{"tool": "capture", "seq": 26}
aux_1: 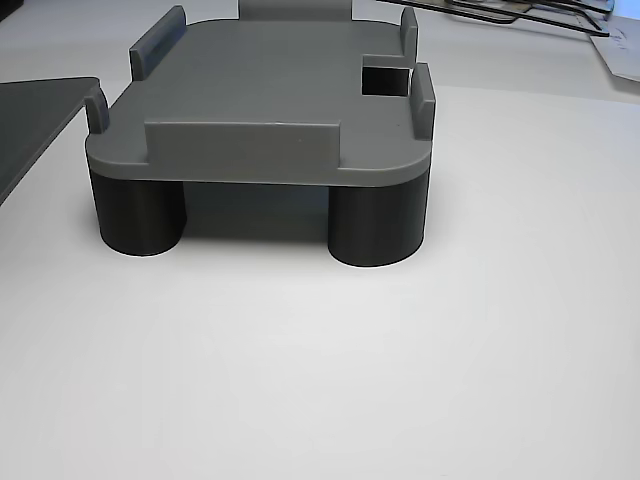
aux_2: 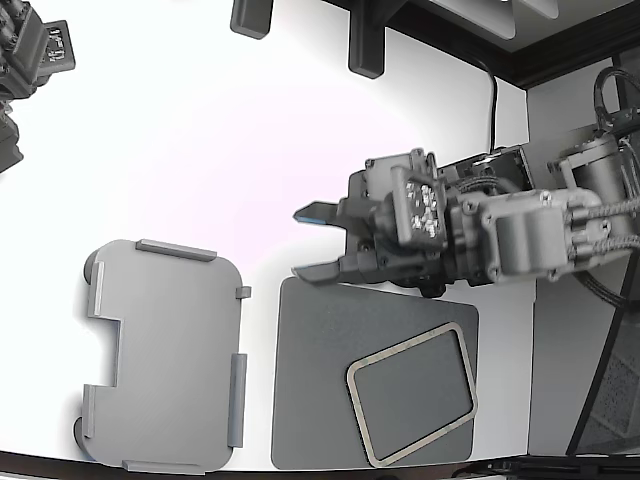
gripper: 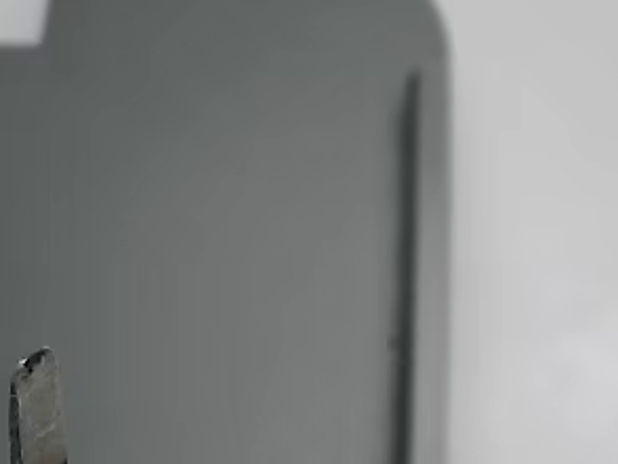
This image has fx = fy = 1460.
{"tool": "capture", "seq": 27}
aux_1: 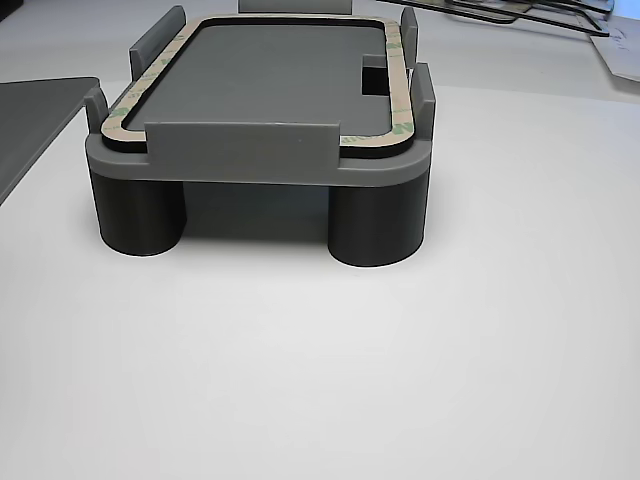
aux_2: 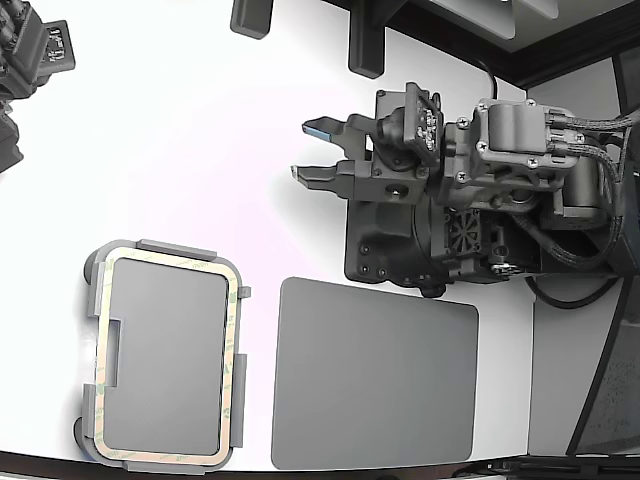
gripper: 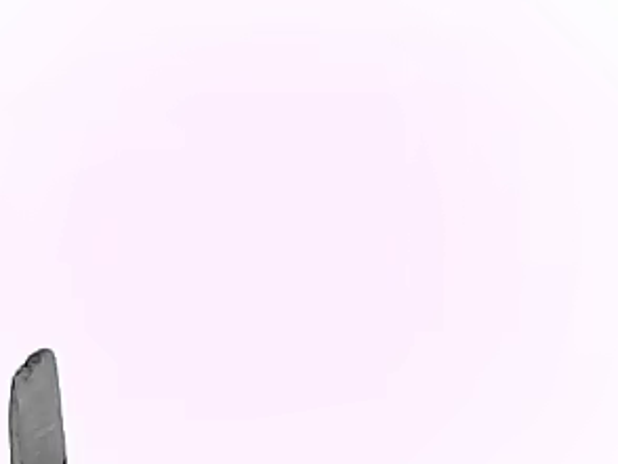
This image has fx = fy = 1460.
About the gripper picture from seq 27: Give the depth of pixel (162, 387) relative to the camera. ~30 cm.
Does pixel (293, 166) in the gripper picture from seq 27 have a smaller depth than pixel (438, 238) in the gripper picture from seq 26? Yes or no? No.
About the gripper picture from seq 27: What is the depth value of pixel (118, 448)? ~29 cm.
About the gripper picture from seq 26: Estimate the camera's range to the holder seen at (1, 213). ~28 cm.
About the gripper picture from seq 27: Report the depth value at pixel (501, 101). ~33 cm.
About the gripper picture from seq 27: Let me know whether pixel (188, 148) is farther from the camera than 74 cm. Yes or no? No.
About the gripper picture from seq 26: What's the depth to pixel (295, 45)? ~29 cm.
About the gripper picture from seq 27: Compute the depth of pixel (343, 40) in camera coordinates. ~33 cm.
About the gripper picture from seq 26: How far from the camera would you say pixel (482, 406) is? ~32 cm.
